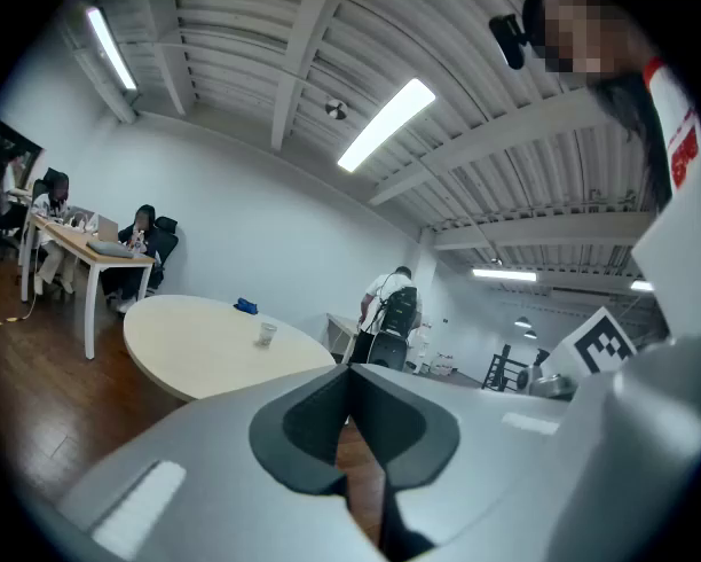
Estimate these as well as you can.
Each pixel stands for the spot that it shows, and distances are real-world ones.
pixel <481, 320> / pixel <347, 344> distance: 4.38 m.
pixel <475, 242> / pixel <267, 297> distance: 3.02 m.
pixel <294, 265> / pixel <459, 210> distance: 2.46 m.
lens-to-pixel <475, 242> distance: 2.21 m.
